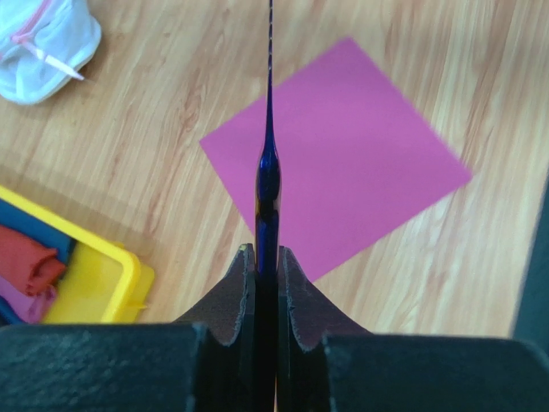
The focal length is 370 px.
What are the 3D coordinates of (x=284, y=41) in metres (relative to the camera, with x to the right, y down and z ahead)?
(0.011, -0.187, 0.424)

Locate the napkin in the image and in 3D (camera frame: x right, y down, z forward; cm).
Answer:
(354, 154), at (7.9, -5.0, 36.9)

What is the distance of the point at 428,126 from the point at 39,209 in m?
0.407

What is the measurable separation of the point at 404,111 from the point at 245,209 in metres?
0.185

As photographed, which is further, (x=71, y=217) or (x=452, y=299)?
(x=71, y=217)

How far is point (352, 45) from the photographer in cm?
39.9

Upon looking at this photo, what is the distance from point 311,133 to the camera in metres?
0.387

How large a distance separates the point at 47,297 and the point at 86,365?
0.472m

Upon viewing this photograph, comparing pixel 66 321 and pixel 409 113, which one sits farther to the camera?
pixel 66 321

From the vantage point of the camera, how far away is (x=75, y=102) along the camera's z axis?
1.630 feet

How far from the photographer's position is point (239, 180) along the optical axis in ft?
1.303

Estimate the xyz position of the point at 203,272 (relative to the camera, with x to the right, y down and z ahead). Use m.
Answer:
(-0.074, 0.070, 0.385)

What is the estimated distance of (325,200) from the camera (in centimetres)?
36.6

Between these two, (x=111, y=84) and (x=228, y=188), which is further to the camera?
(x=111, y=84)

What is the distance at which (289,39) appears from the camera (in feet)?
1.387

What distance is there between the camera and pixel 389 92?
1.227 feet

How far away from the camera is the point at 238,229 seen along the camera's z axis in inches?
15.18

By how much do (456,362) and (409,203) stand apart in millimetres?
331
